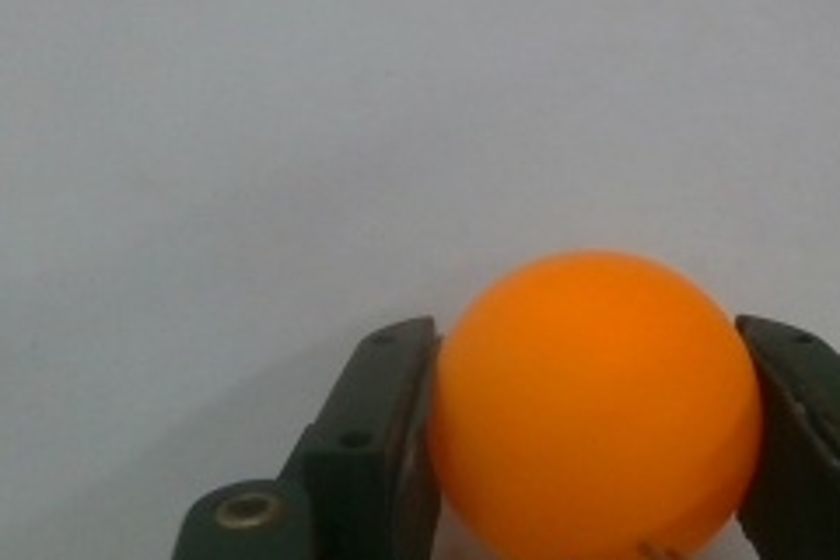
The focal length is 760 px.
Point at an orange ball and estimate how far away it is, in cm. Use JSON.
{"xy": [596, 414], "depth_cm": 7.5}
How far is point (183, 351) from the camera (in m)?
0.12
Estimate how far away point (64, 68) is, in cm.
14.9
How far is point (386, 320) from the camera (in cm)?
13.0
